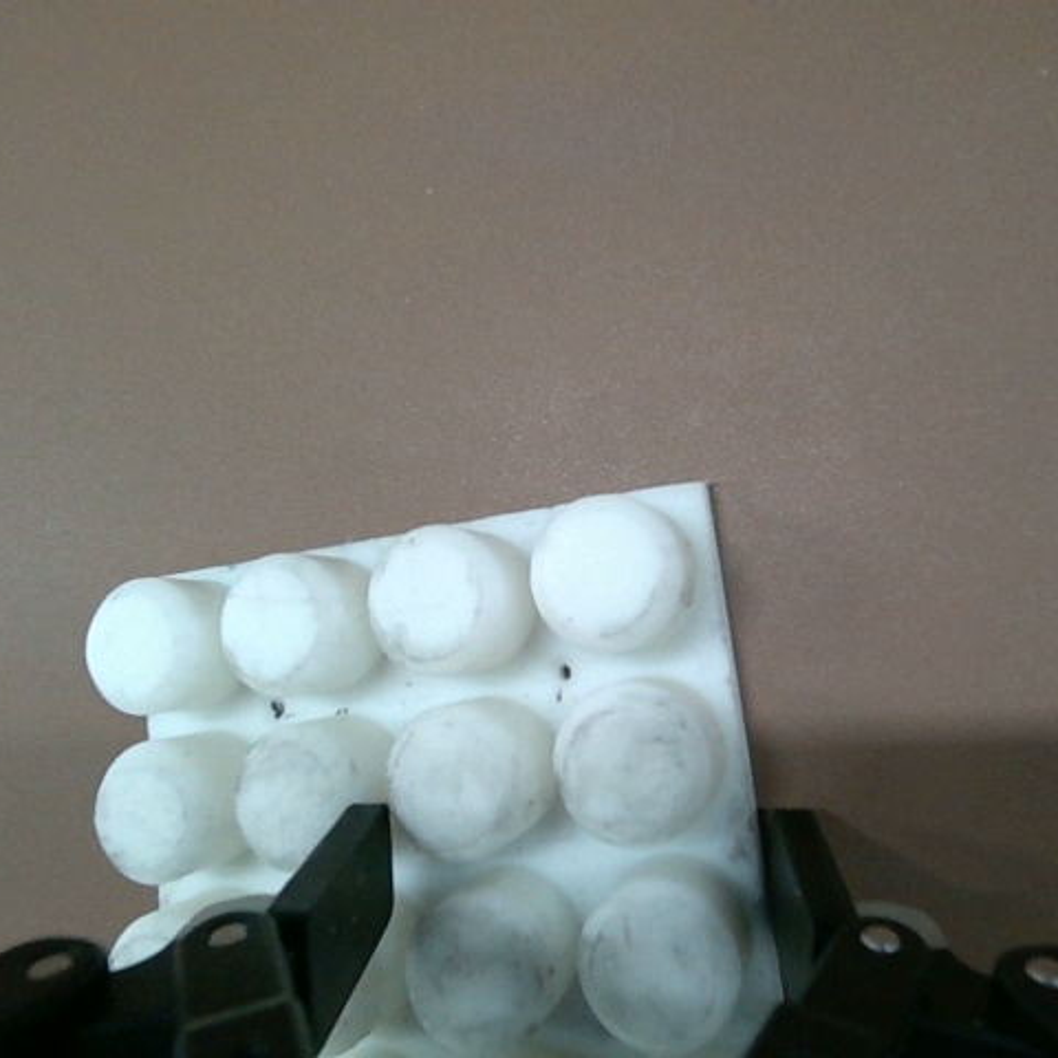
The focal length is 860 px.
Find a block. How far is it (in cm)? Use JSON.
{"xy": [514, 677], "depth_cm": 16.2}
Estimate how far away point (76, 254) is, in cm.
21.5
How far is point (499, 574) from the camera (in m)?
0.154
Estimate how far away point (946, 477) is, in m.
0.157
